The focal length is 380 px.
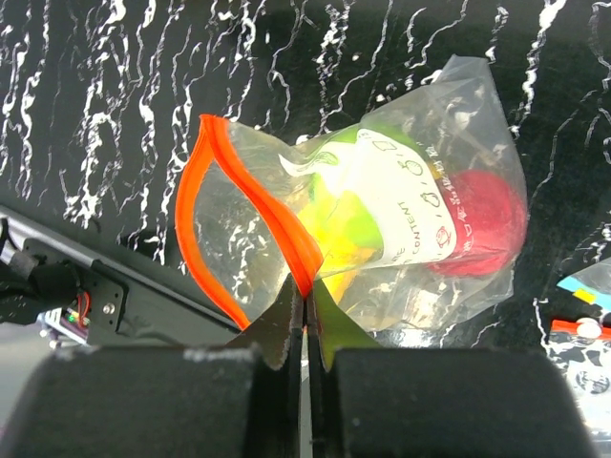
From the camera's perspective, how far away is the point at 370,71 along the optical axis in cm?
36.7

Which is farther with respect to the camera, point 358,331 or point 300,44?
point 300,44

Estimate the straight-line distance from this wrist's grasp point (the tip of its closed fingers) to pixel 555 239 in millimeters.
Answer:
279

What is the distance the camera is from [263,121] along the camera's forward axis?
1.348 feet

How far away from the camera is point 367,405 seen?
31mm

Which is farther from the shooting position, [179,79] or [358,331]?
[179,79]

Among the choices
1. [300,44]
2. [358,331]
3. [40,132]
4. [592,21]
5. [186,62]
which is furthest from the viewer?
[40,132]

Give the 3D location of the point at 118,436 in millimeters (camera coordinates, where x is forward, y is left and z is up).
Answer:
(30, 15, -16)

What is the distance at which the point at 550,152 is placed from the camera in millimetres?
320

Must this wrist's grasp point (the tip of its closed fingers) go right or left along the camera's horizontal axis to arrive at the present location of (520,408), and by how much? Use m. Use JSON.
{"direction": "right", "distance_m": 0.019}

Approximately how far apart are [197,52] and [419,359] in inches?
18.82

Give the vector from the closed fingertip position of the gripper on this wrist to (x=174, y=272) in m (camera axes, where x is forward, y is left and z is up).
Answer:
(0.323, 0.169, -0.030)

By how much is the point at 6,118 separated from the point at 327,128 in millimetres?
506

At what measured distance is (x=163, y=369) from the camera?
1.30 inches

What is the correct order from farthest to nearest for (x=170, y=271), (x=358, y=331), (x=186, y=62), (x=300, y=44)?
1. (x=170, y=271)
2. (x=186, y=62)
3. (x=300, y=44)
4. (x=358, y=331)

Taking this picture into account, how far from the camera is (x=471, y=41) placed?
33.5 centimetres

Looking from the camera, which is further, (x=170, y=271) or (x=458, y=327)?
(x=170, y=271)

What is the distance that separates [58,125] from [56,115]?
14 mm

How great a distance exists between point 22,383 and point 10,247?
0.725 ft

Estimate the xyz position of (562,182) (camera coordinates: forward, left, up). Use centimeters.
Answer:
(31.9, -21.9, 4.4)

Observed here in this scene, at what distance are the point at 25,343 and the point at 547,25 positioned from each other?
0.782 metres

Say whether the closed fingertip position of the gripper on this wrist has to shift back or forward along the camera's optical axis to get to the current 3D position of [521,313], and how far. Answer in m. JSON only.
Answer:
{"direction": "forward", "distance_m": 0.189}

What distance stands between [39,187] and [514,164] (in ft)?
2.016

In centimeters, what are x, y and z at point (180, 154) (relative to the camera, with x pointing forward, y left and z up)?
(45.1, 15.5, 9.6)

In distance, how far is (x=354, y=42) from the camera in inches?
14.58

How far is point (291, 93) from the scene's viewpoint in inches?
15.62

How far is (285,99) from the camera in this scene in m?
0.399
